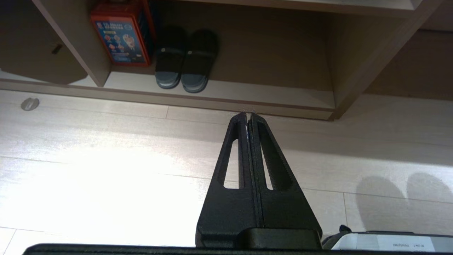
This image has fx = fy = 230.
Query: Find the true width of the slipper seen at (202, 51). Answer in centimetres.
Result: 9.7 centimetres
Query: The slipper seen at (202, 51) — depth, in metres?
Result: 0.806 metres
